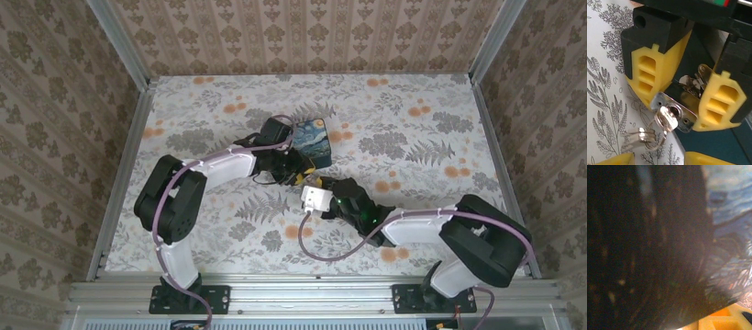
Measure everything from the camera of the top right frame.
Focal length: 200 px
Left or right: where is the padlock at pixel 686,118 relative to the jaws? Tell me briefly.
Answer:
Right.
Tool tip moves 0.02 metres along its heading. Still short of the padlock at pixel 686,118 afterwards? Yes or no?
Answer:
Yes.
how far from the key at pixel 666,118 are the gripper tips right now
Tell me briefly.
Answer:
Around 0.034 metres, I'd say.
